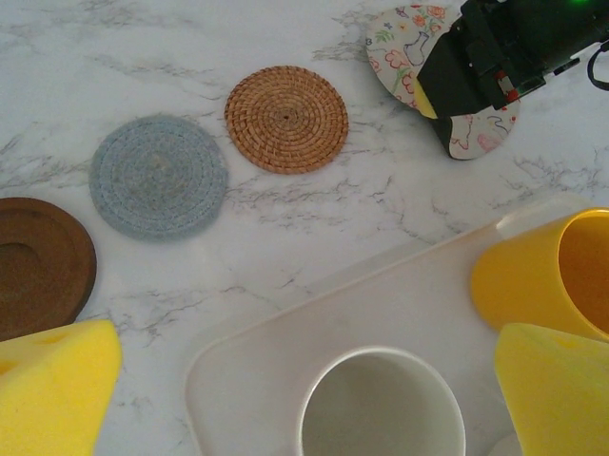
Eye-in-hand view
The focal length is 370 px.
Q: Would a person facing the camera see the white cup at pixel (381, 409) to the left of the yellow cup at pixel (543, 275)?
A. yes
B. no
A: B.
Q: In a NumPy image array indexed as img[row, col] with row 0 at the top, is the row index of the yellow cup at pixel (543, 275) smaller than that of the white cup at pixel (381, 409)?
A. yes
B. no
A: A.
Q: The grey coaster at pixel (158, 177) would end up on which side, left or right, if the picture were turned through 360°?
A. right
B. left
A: B.
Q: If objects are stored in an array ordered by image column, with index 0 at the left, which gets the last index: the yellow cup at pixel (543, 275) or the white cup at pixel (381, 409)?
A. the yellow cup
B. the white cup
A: A.
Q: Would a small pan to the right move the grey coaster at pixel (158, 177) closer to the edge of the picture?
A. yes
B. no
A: A.
